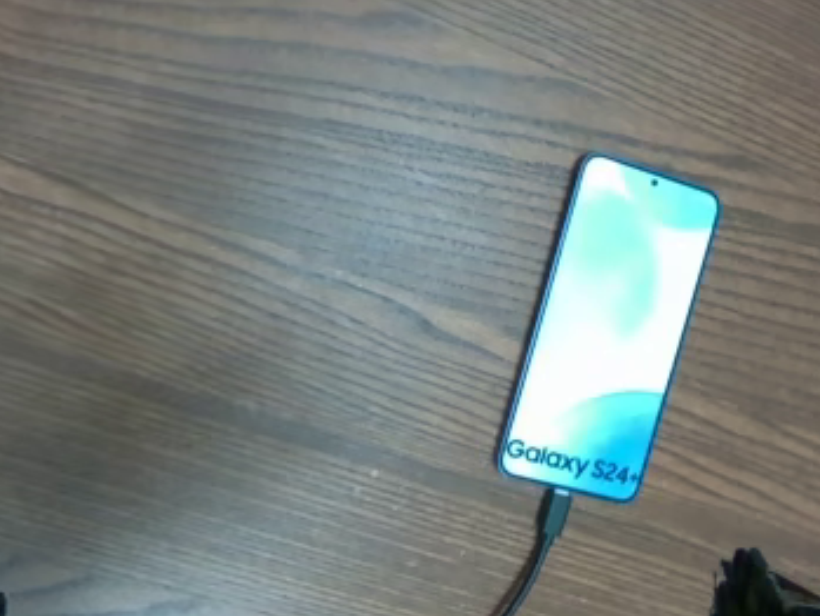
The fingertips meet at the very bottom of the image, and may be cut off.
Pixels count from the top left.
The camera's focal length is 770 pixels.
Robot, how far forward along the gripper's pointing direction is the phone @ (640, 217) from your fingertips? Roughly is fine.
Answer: Looks like 278 millimetres.
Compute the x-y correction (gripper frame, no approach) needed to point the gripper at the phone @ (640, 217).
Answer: Move 131 millimetres right and 38 millimetres down.
